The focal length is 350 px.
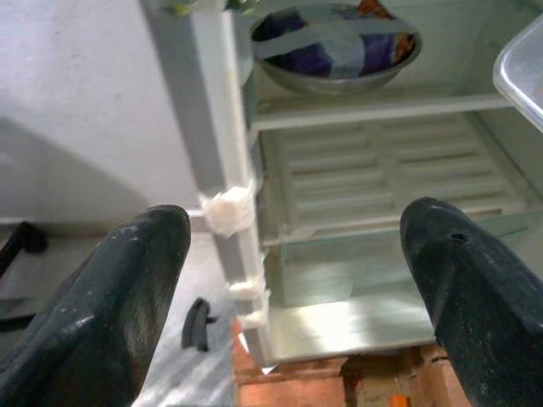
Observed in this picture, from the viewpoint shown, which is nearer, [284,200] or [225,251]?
[225,251]

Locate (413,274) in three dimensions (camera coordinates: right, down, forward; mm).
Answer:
(38, 19, 93)

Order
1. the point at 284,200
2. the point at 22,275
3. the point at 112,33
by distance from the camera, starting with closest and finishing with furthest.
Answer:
the point at 284,200
the point at 112,33
the point at 22,275

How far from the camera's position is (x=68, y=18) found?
0.53 meters

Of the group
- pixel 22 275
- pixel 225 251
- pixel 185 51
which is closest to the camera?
pixel 185 51

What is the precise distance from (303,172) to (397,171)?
0.397 ft

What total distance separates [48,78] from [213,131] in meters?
0.59

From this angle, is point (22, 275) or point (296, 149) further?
point (22, 275)

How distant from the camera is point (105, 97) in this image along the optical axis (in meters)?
0.64

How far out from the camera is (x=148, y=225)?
78 mm

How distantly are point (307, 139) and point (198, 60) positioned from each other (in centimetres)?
34.9

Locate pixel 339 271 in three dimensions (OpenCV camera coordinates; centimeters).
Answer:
(9.5, 9.8, 49.8)

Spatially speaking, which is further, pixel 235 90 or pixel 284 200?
pixel 284 200

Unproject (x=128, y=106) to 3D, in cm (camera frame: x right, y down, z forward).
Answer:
(-27.4, -18.4, 65.6)

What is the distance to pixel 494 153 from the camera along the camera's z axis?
46.3 cm

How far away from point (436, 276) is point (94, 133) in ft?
2.49

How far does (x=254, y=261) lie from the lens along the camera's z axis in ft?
0.95

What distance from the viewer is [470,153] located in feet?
1.52

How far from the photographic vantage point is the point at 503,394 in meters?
0.06

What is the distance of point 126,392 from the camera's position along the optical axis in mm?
66

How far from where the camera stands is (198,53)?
5.45 inches

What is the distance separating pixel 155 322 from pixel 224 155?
120mm

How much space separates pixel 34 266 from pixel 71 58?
1.889 ft
